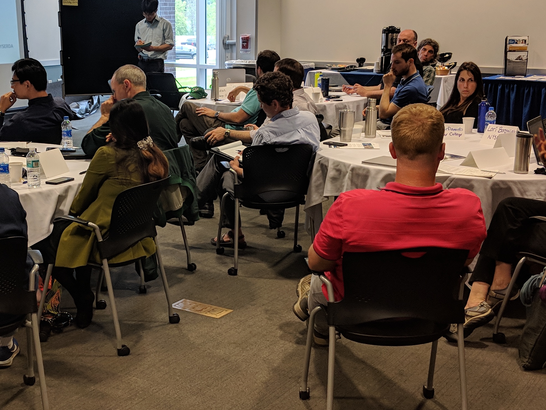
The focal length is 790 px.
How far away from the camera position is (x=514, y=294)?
441 cm

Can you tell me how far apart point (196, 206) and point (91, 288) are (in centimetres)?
81

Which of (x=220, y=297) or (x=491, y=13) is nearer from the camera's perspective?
(x=220, y=297)

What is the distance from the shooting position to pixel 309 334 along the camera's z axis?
3204mm

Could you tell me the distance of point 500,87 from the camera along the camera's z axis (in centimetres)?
953

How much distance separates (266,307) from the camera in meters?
4.41

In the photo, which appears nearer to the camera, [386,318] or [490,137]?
[386,318]

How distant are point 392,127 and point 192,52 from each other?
35.2ft

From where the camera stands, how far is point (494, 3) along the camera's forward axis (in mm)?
9929

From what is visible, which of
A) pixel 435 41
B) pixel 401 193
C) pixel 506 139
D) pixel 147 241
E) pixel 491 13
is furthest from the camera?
pixel 491 13

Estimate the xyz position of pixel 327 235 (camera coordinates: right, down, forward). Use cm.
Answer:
(19, 11, 280)

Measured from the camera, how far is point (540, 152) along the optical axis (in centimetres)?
391

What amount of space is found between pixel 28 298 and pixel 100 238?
0.79 metres

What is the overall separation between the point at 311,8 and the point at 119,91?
6.80 meters

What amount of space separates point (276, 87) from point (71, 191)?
60.0 inches

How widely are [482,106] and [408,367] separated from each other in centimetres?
244

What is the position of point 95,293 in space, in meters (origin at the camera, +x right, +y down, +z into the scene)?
(-1.02, 0.51, 4.42)

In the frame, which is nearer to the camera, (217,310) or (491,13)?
(217,310)

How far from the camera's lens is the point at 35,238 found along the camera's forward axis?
3.70 meters

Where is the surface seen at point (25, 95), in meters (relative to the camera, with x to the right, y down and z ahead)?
(-1.58, -0.70, 4.88)

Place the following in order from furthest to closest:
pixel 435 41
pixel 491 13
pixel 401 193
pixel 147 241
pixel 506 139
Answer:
pixel 491 13 → pixel 435 41 → pixel 506 139 → pixel 147 241 → pixel 401 193

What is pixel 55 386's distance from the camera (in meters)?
3.37

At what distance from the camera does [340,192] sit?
15.3ft
